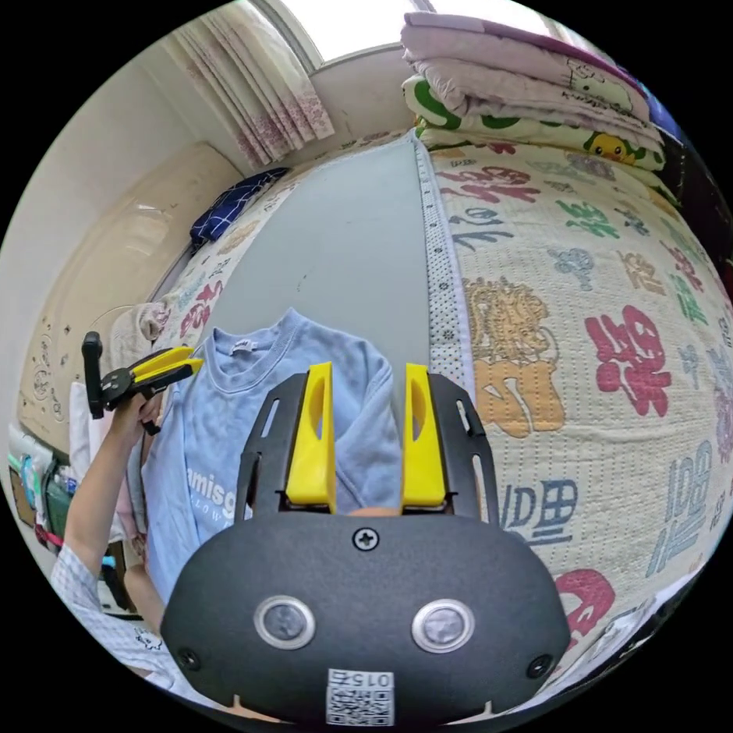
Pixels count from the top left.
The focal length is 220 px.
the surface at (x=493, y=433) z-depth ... 19.3 centimeters
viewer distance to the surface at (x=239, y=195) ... 99.5 centimeters
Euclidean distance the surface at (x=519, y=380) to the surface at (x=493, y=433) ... 6.4 centimeters
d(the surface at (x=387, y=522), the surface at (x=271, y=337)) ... 33.3 centimeters
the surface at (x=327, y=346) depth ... 27.4 centimeters
